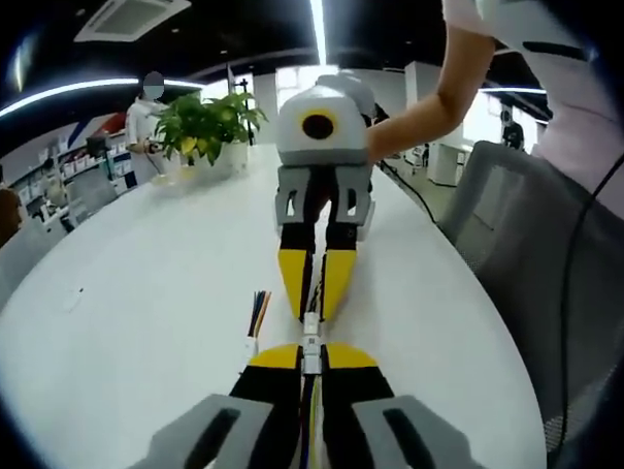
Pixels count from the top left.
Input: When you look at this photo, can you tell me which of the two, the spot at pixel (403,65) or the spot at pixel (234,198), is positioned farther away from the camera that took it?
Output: The spot at pixel (403,65)
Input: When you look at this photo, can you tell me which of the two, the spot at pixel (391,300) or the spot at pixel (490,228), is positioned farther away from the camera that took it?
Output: The spot at pixel (490,228)
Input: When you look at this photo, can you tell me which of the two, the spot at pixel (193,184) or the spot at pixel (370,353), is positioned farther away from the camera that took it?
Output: The spot at pixel (193,184)
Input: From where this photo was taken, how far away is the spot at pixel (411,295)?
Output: 8.0 inches
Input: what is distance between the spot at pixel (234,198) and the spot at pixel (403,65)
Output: 239.9 inches
